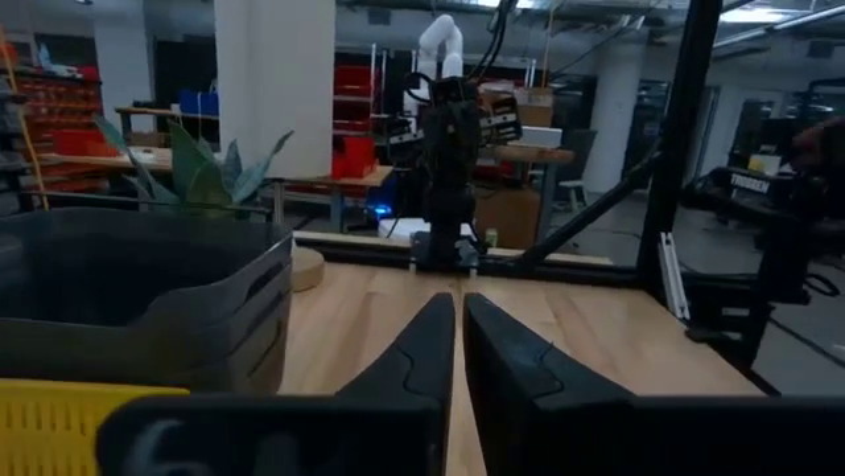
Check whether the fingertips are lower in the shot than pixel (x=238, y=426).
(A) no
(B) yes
A

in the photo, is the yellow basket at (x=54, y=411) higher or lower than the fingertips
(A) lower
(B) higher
A

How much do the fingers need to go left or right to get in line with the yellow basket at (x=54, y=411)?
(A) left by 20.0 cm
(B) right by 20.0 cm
A

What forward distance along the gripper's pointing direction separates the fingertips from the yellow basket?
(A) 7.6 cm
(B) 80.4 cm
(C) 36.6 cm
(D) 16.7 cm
A

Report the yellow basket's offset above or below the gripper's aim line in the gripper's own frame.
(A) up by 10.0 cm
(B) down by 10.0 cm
B

